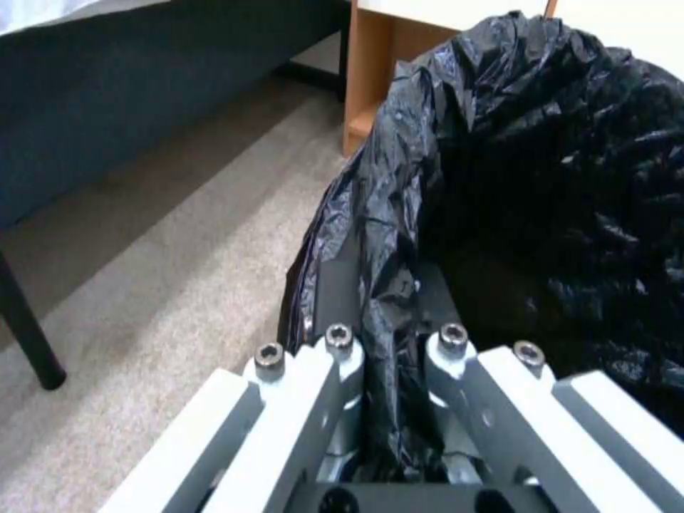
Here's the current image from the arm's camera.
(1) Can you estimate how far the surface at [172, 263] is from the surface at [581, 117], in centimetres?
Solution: Best guess: 64.1 cm.
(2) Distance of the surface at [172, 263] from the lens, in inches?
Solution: Its depth is about 25.1 in.
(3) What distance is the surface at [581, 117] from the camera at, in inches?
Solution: It's about 6.3 in away.
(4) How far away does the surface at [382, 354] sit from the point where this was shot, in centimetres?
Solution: It's about 9.3 cm away.
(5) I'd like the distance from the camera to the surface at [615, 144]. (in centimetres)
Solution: Around 16.4 cm.
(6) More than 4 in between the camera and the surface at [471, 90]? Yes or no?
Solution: Yes
